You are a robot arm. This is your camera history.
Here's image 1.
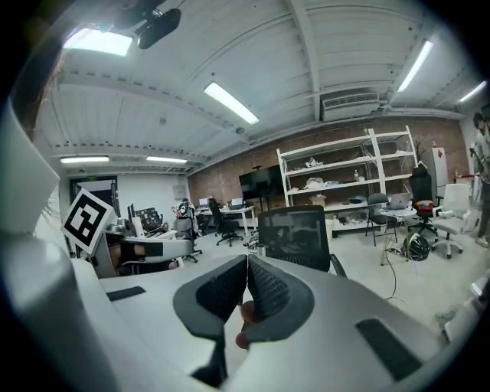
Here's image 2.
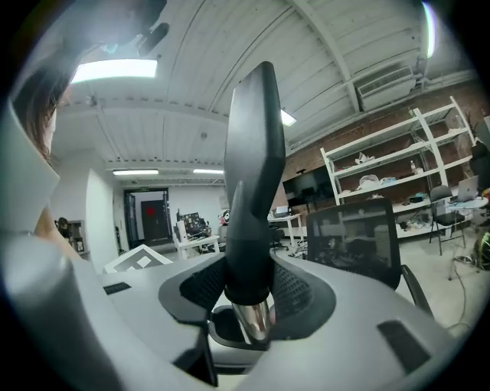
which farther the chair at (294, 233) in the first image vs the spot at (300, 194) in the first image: the spot at (300, 194) in the first image
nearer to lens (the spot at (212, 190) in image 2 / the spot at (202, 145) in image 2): the spot at (202, 145) in image 2
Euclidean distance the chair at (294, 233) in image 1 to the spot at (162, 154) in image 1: 4.21 m
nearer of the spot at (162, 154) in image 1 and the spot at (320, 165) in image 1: the spot at (320, 165) in image 1
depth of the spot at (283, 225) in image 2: 3.71 m
